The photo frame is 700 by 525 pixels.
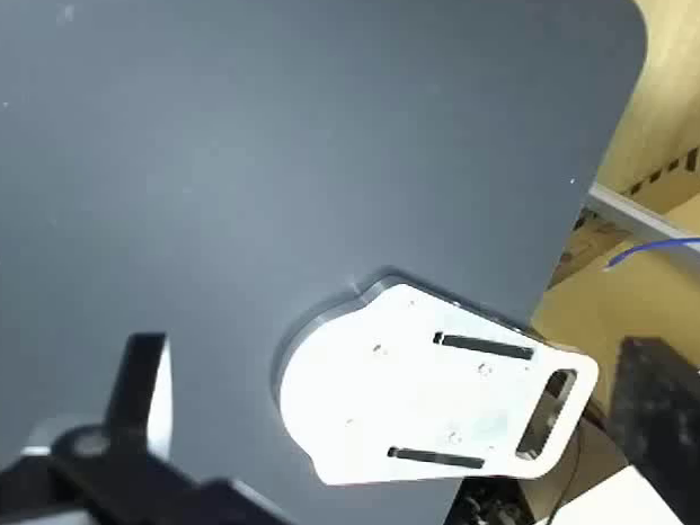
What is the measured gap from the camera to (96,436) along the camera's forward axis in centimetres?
11.2

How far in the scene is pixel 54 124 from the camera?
54.5cm

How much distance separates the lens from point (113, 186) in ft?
1.885

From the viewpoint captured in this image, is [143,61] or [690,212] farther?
[690,212]

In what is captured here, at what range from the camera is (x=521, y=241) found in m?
0.712

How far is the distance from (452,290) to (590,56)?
0.689 ft

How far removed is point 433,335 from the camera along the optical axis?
27.42 inches

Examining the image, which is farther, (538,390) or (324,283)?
(538,390)

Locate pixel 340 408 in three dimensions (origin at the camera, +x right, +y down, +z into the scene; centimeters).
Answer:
(-0.9, 12.2, 69.6)

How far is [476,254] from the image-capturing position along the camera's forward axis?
70.3 cm

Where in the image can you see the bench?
(79, 140)

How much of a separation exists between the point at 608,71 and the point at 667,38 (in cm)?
117.9

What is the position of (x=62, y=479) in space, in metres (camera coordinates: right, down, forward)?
(-0.038, 0.029, 0.105)

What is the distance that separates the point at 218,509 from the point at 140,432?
1.27 inches

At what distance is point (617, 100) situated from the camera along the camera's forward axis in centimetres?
69.0

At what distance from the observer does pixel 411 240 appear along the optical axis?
676 millimetres

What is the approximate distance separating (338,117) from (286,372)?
0.208 metres

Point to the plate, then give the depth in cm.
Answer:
[416,389], 71.3 cm
